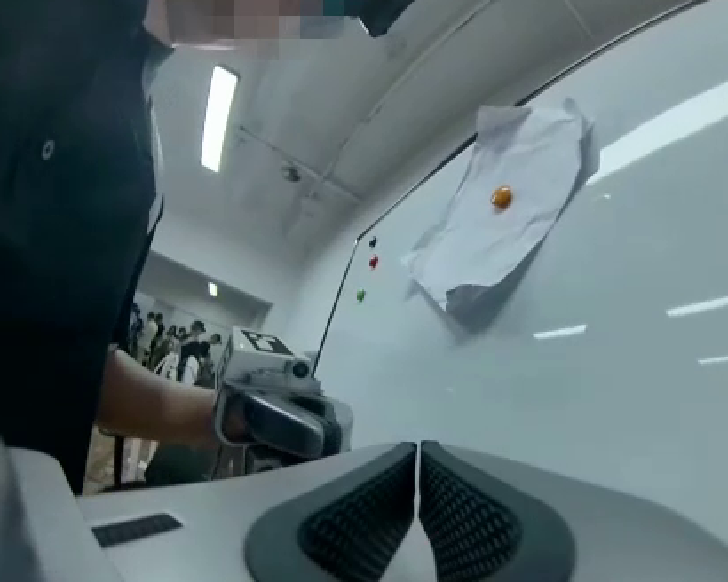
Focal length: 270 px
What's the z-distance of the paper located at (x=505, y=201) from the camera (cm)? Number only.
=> 29.4
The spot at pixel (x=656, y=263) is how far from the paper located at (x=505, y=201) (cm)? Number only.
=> 20.0
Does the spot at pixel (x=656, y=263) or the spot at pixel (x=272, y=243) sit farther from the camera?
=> spot at pixel (x=272, y=243)
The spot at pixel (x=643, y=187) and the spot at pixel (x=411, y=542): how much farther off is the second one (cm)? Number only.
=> 4.8
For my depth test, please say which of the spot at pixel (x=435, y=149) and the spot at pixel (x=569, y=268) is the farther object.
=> spot at pixel (x=435, y=149)
